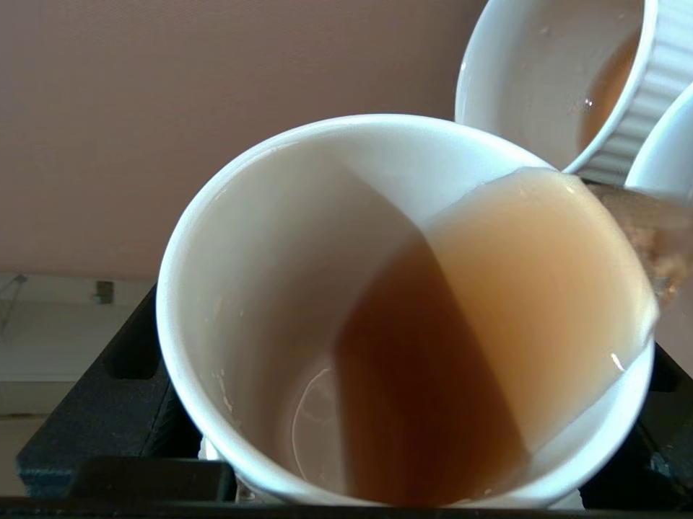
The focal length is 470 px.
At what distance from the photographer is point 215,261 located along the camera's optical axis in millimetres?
99

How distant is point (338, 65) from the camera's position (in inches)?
15.47

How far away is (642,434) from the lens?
0.077 m

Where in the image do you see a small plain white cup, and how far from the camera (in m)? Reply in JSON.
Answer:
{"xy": [336, 303], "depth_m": 0.143}

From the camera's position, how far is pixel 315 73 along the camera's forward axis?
1.285 feet

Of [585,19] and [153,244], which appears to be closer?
[585,19]

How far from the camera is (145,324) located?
93mm

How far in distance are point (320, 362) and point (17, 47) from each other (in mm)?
344

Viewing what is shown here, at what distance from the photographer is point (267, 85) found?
1.276 feet

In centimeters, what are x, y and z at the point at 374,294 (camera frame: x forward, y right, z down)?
(14.2, 0.8, 1.0)

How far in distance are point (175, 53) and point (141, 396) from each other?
1.137 feet

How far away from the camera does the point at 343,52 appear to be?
0.387 metres

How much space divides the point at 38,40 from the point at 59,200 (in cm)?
13.4

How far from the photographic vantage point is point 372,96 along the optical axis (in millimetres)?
416

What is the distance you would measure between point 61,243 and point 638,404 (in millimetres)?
475

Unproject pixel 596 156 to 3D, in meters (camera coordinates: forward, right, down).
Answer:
(0.162, 0.085, -0.035)

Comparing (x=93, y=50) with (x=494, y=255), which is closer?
(x=494, y=255)

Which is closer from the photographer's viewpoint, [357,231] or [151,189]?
[357,231]
